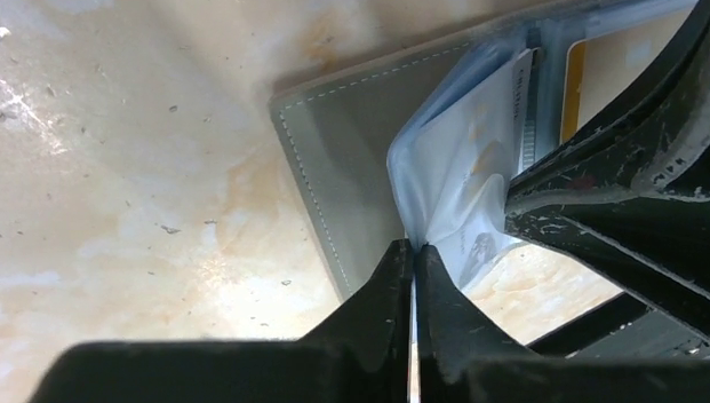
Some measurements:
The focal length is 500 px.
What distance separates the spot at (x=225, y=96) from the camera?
Depth: 133 mm.
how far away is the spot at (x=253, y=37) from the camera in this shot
125 mm.
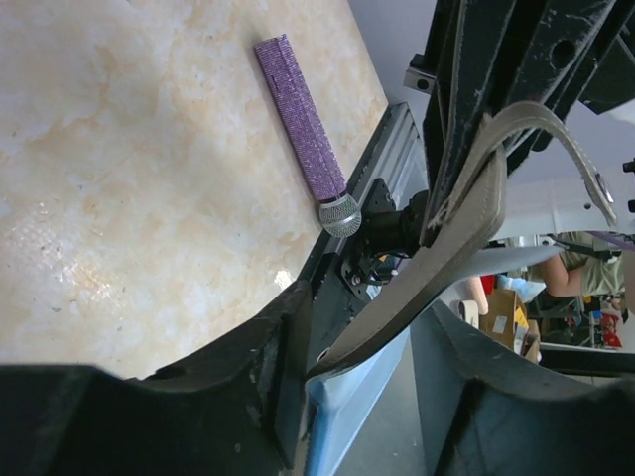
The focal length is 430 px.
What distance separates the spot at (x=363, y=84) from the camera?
Depth: 677 mm.
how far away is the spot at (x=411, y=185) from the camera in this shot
795 mm.
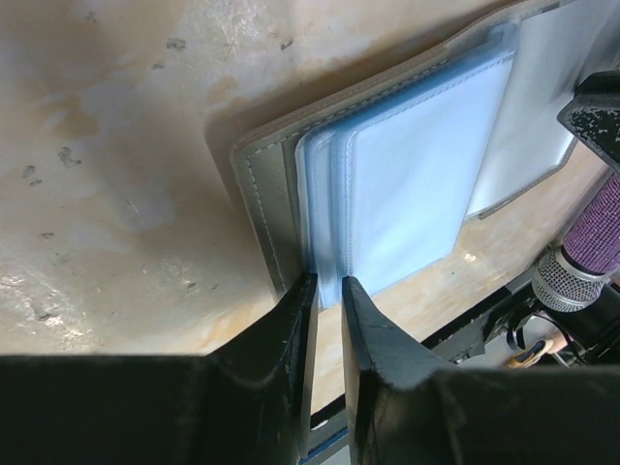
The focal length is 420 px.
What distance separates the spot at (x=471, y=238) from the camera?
Depth: 222 mm.
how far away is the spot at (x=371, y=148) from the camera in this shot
103 mm.
